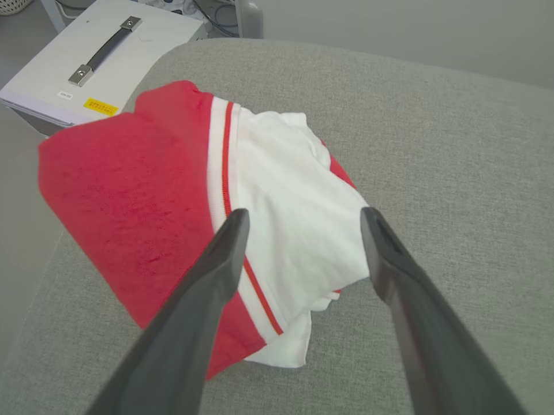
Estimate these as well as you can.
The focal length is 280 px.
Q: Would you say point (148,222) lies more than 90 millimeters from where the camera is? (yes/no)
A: yes
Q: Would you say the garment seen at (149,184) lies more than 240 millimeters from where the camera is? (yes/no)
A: no
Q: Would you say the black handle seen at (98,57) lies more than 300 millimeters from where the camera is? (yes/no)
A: yes
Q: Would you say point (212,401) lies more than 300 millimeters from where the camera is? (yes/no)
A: no
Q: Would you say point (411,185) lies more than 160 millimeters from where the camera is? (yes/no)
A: yes
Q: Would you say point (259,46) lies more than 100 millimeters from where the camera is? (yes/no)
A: yes
